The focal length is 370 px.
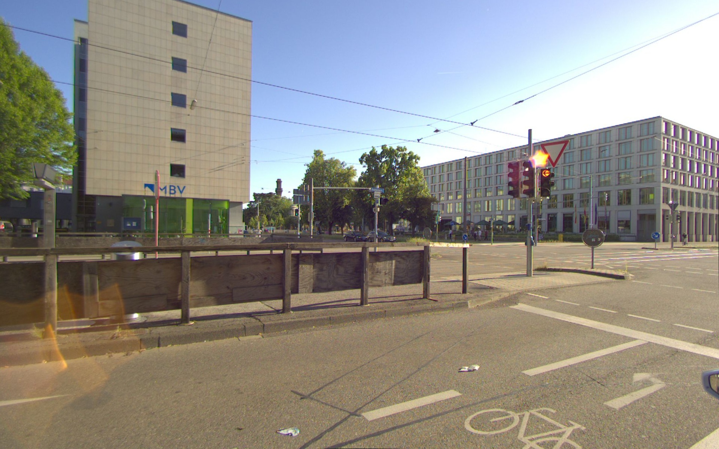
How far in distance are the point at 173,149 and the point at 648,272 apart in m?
37.2

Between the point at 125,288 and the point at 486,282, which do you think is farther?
the point at 486,282

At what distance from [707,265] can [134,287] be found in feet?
67.0

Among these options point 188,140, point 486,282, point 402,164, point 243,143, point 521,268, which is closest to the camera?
point 486,282

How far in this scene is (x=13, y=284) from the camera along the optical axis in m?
4.18

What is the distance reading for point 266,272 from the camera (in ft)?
18.4

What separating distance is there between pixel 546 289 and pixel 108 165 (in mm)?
36892

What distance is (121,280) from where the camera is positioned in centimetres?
470

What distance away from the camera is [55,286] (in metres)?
4.39

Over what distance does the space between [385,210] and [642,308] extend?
60054mm

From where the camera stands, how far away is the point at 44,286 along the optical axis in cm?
424

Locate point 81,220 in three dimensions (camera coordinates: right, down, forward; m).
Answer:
(-33.00, -0.81, 43.33)

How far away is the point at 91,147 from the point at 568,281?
37723mm

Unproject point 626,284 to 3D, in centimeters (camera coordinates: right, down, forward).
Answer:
(698, 146, 973)

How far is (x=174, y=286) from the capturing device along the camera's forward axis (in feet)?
16.4

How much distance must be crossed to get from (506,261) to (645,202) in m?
73.3

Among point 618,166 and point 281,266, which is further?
point 618,166

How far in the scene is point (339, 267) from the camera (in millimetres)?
6324

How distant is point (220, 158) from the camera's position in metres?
37.7

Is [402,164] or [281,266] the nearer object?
[281,266]

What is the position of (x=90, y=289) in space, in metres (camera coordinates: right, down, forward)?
(-3.32, 0.73, 4.50)

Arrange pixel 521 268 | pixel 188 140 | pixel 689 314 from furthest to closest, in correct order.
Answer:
pixel 188 140 → pixel 521 268 → pixel 689 314

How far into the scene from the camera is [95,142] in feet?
106
